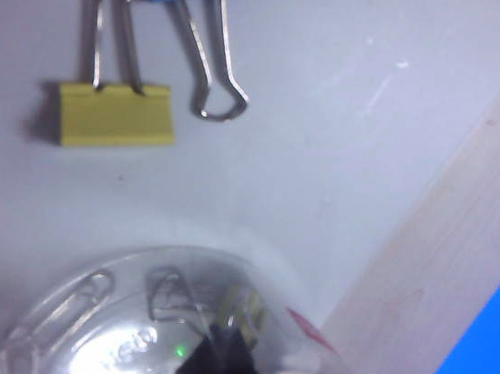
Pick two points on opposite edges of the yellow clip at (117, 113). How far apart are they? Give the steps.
Actual size ≈ 1.5 cm
Edges: (117, 85), (117, 145)
Apparent size = 145 - 85 = 60 px
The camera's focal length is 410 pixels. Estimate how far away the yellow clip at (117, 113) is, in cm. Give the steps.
Depth = focal length × actual size / apparent size = 410 × 1.5 / 60 = 10.2 cm
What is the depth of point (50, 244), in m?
0.11
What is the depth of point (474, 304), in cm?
26.4
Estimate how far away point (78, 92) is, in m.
0.10
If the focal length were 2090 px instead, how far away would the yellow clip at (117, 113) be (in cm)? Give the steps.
Depth = focal length × actual size / apparent size = 2090 × 1.5 / 60 = 52.2 cm
